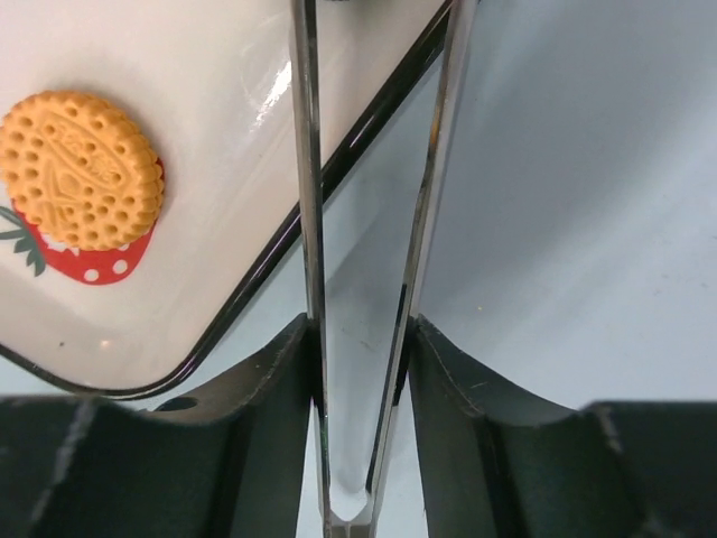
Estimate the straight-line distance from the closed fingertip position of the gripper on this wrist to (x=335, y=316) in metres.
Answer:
0.014

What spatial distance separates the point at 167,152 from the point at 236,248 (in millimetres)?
37

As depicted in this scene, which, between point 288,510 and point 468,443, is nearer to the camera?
point 468,443

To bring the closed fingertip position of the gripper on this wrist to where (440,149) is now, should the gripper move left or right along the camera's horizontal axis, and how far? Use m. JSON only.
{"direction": "right", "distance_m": 0.025}

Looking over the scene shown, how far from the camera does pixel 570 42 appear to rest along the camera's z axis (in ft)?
0.394

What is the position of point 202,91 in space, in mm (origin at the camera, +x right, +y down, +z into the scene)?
(-48, -53, 129)

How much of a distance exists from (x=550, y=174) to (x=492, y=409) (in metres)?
0.091

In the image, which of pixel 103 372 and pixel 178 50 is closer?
pixel 178 50

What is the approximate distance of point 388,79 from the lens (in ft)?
0.381

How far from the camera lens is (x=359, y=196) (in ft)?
0.466

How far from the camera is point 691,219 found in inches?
5.40

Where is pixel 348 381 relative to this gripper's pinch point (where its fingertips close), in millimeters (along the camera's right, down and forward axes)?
(-4, 26, 22)

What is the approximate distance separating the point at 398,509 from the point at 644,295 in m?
0.139

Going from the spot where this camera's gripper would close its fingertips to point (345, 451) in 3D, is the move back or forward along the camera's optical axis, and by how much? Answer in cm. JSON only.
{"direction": "forward", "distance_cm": 3.7}

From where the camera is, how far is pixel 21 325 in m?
0.158

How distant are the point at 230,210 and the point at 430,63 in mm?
76

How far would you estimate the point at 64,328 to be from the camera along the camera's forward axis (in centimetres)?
16.1

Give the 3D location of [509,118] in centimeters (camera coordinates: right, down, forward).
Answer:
(4.3, -4.5, 12.9)

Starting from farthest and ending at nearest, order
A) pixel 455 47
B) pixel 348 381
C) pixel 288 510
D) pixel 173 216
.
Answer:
1. pixel 348 381
2. pixel 173 216
3. pixel 455 47
4. pixel 288 510

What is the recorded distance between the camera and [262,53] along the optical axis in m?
0.124

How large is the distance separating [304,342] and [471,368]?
46 mm

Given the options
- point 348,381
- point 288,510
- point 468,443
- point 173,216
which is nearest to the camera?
point 468,443

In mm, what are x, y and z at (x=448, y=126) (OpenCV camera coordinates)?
(26, -44, 131)

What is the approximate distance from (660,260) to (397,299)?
88 millimetres

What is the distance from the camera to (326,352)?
0.164 meters

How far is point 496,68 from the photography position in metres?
0.124

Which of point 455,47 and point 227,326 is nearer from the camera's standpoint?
point 455,47
